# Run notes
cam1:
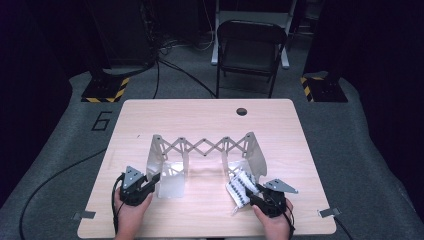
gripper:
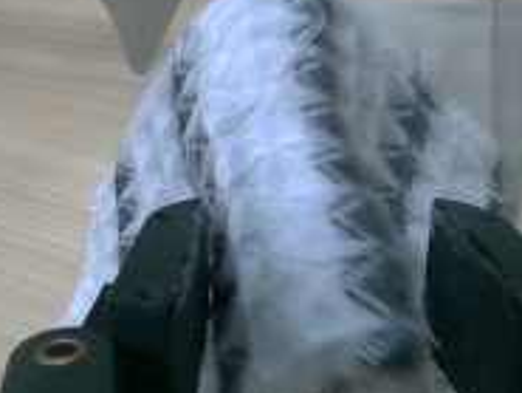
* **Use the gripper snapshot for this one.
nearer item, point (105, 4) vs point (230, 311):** point (230, 311)
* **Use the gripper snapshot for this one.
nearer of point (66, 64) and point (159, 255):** point (159, 255)
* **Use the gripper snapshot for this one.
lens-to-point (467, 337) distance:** 3.2 inches
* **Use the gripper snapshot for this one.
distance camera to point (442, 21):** 8.1 inches
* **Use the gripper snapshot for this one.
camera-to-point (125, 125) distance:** 8.0 inches
